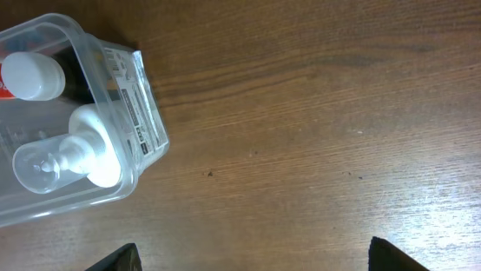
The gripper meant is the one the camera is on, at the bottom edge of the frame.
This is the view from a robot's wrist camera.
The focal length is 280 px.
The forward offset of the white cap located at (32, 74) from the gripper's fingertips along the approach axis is 10.9 cm.
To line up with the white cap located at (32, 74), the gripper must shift left.
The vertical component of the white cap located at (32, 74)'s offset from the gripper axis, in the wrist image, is 4.5 cm up.
